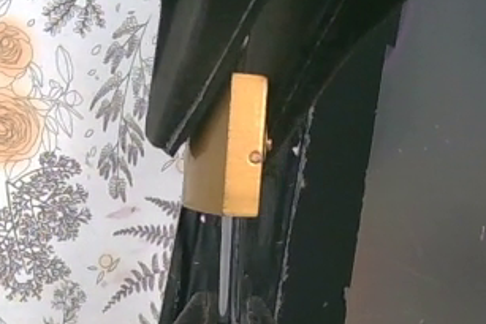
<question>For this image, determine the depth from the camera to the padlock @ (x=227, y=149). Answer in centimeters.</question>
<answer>11.3 cm.</answer>
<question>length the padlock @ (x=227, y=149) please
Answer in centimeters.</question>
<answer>2.6 cm.</answer>
